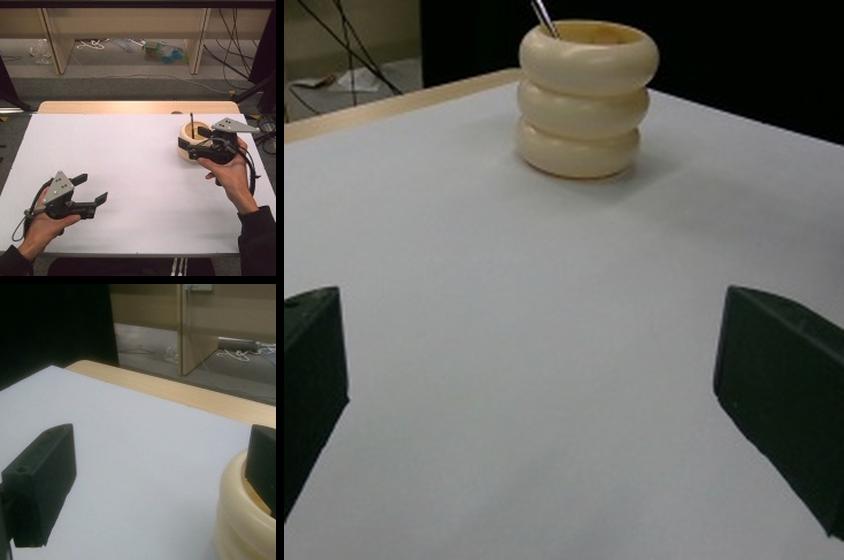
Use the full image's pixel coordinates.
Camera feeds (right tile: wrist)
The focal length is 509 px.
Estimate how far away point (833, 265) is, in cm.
32.6
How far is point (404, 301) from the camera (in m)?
0.281
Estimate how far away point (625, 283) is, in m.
0.303
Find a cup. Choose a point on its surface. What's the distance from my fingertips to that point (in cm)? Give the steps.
Where the fingertips would meet: pixel (534, 313), depth ≈ 11.4 cm
Cup: pixel (589, 99), depth ≈ 35.9 cm
Forward = object depth − fingertip depth = 35.9 − 11.4 = 24.5 cm
Right of the fingertips ≈ 5.9 cm
Down from the fingertips ≈ -13.6 cm
Distance = √(forward² + right² + down²) = √(24.5² + 5.9² + (-13.6)²) = 28.6 cm
